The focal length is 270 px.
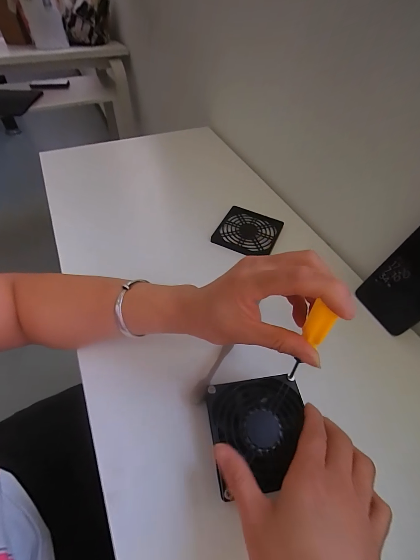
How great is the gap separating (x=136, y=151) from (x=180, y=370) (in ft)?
1.800

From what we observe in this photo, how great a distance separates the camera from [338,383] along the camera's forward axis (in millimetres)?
404

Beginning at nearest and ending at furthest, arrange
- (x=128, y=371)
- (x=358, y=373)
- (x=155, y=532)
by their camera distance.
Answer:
1. (x=155, y=532)
2. (x=128, y=371)
3. (x=358, y=373)

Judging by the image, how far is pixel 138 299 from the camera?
26.7 cm

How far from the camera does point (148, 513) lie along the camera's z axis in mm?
239

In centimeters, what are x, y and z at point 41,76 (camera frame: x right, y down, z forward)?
(-72.9, -88.0, 117.5)

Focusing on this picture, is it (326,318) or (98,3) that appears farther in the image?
(98,3)

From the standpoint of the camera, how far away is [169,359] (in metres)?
0.311

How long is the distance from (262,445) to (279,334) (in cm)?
11.5

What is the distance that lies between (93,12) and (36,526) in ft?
4.888

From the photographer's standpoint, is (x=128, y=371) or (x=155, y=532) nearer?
(x=155, y=532)

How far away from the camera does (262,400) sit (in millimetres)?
269

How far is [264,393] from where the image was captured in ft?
0.891

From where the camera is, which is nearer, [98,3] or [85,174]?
[85,174]

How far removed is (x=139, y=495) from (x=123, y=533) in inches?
1.03

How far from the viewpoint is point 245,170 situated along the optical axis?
0.622 m

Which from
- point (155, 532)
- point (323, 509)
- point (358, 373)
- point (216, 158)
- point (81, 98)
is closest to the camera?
point (323, 509)

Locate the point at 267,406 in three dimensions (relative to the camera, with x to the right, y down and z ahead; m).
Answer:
(0.056, 0.124, 0.266)

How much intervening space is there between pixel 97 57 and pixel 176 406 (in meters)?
1.361

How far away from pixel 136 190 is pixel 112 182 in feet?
0.187

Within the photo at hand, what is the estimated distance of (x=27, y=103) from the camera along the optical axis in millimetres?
1152

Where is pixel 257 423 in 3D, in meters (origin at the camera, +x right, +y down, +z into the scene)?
(0.045, 0.135, 0.257)

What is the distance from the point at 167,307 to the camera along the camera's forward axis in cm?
24.9
